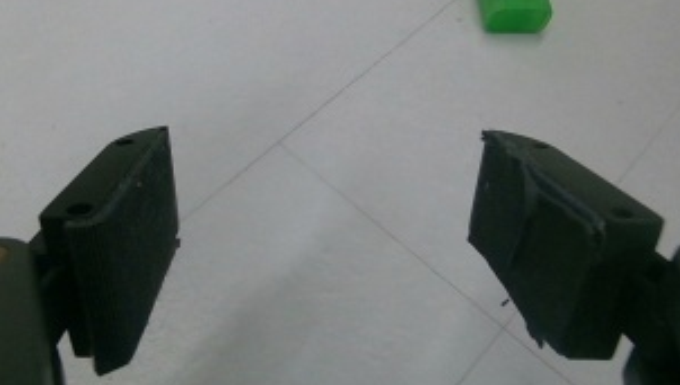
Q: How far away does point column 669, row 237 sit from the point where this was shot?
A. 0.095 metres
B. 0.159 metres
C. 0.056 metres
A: B
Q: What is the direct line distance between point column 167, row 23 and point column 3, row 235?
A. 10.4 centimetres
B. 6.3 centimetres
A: A
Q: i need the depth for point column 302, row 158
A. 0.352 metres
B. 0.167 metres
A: B
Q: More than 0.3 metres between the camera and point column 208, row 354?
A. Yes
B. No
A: B
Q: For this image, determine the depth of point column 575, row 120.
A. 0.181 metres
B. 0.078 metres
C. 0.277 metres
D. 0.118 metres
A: A
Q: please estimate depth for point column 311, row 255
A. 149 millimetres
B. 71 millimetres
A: A
